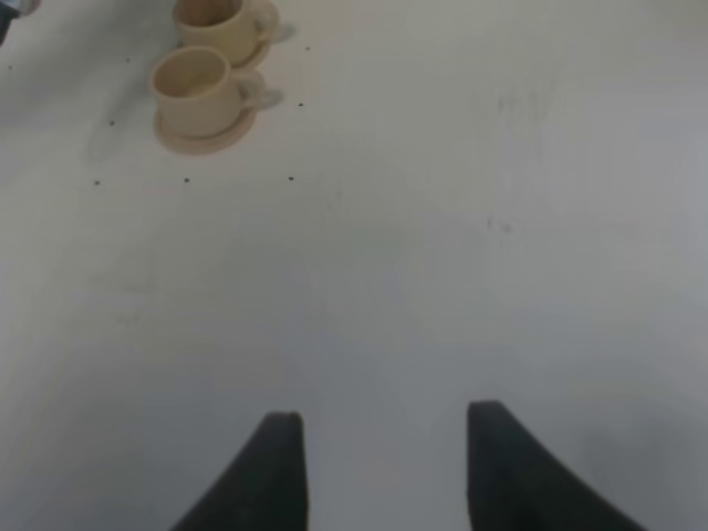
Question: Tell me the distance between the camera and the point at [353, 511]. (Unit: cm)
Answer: 25.8

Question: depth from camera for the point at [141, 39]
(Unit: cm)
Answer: 43.1

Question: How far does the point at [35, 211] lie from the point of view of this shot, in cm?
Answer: 35.9

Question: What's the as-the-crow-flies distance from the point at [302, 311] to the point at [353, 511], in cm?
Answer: 9.2

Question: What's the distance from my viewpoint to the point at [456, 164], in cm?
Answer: 35.0

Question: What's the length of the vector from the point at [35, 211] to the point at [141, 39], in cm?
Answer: 13.9

